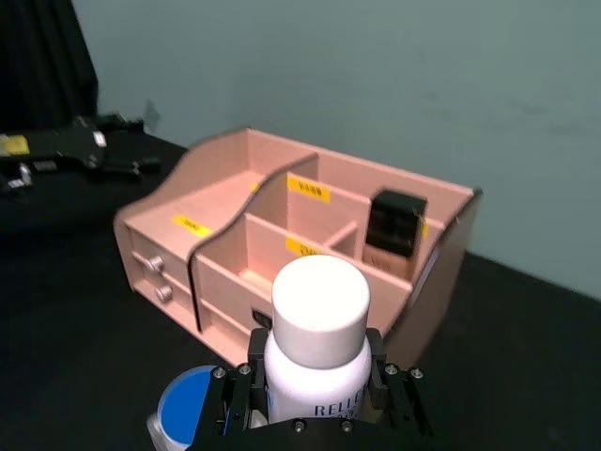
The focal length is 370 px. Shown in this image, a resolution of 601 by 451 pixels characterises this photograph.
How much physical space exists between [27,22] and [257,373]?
1.017 metres

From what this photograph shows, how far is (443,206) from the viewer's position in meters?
0.327

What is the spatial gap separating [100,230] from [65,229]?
0.048 meters

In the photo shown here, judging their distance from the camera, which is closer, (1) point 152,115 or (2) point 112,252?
(2) point 112,252

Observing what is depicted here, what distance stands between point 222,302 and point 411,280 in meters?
0.154

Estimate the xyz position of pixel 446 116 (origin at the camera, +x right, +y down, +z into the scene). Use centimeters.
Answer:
(17.8, -13.1, 44.1)

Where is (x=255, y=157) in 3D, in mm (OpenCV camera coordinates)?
(-52, -84, 457)

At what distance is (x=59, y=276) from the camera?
411 mm

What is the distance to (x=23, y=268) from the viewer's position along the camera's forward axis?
42.3 centimetres

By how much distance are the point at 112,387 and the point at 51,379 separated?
5.3cm

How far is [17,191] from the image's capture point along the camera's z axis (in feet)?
1.168

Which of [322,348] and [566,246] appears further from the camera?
[566,246]

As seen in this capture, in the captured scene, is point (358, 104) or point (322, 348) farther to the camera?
point (358, 104)

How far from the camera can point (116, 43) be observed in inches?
32.23

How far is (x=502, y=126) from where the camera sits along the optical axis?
40.7 centimetres

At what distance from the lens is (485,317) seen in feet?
1.211

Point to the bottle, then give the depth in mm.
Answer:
[317,349], 120 mm

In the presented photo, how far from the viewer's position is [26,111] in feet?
2.953
